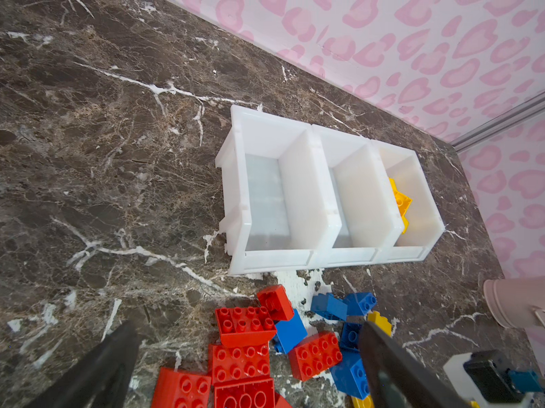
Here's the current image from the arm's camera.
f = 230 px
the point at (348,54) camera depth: 21 inches
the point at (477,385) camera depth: 10 inches
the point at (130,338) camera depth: 3 inches
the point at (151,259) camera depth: 9 inches
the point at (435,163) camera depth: 27 inches
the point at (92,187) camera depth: 9 inches
